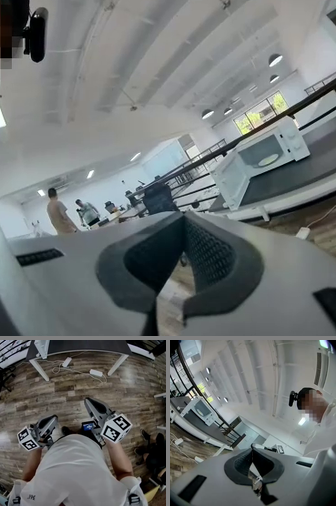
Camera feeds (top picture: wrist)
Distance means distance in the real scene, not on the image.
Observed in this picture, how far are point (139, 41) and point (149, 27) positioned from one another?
0.385 meters

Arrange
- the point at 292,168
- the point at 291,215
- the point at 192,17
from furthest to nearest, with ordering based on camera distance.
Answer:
the point at 192,17 → the point at 291,215 → the point at 292,168

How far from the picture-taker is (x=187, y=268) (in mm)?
1545

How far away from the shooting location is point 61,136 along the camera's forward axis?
3.280 meters

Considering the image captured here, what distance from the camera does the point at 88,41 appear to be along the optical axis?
150.6cm

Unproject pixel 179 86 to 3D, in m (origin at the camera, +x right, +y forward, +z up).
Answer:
(0.388, 4.946, 3.268)

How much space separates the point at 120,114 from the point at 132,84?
1.215m

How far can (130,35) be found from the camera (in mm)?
2091

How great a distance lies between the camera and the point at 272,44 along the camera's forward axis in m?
3.400

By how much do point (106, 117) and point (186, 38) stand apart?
3.443m

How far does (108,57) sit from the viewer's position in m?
2.366

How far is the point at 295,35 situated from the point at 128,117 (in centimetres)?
668.1

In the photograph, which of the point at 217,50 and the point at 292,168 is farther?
the point at 217,50

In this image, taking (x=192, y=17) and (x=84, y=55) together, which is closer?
(x=84, y=55)

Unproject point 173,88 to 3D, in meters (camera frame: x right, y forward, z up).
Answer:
(0.162, 4.885, 3.171)

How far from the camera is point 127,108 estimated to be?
4746 mm

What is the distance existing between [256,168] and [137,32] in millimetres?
3358

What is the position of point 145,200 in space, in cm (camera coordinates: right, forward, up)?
(-38.4, 243.2, -57.7)

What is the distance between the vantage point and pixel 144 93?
181.24 inches

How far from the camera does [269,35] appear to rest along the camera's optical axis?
9.404 feet

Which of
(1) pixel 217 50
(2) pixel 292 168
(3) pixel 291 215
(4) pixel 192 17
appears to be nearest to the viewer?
(2) pixel 292 168

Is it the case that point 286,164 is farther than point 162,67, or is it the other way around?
point 162,67

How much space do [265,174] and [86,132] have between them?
4406mm
